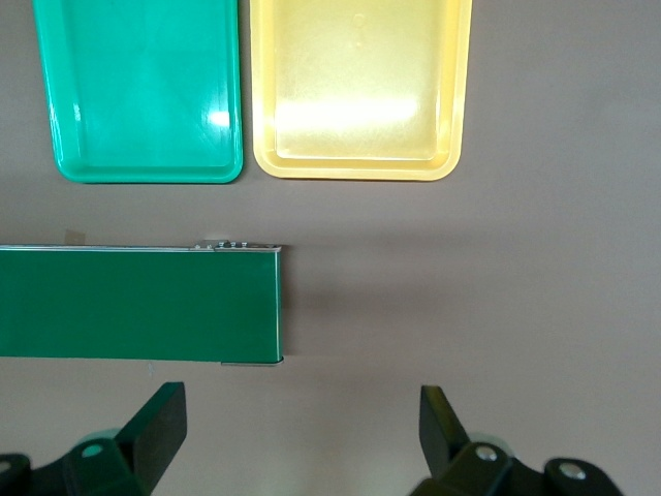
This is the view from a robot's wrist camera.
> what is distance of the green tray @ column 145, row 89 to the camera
~20.8in
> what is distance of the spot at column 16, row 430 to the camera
~25.2in
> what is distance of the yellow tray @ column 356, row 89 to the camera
~20.5in
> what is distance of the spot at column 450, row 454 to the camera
~4.5in
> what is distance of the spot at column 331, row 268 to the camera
~22.5in
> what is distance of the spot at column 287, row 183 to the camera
~21.6in
